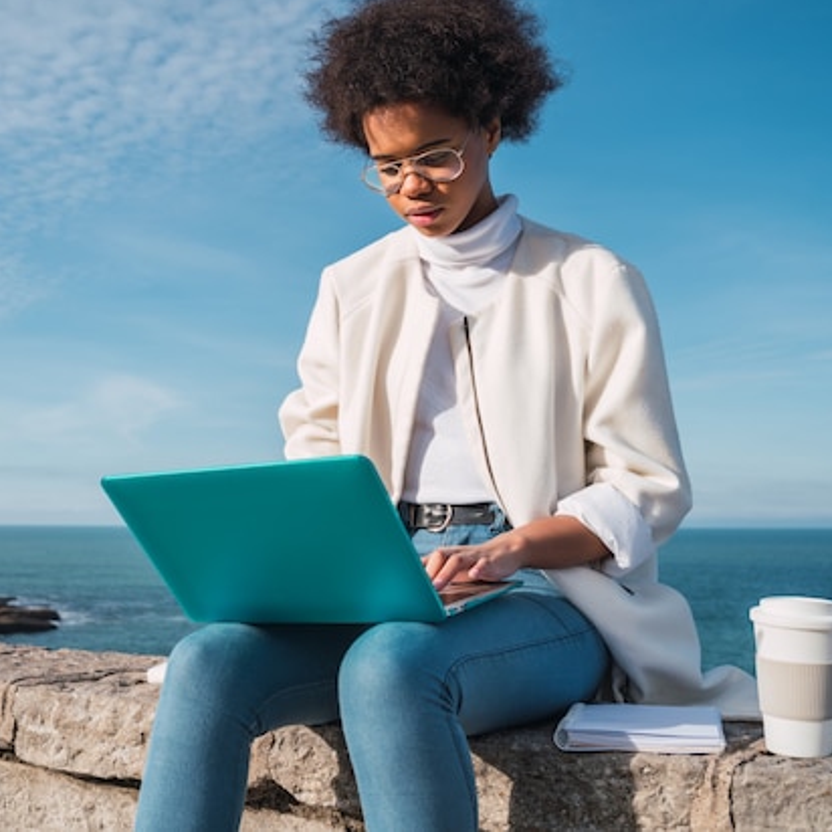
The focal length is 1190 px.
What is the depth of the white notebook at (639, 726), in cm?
166.0
